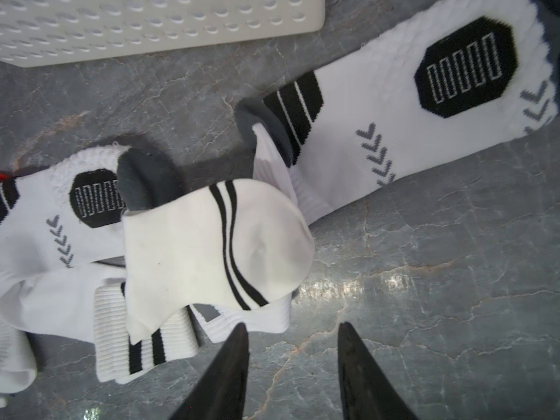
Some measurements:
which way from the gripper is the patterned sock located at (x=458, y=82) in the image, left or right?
Right.

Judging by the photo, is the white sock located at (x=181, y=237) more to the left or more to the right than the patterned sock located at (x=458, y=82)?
Left.

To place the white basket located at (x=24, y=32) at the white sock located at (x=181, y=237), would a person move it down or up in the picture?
Down.

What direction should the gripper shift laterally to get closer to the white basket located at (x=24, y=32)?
Left.

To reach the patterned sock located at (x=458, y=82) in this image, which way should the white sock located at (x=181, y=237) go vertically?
Up.

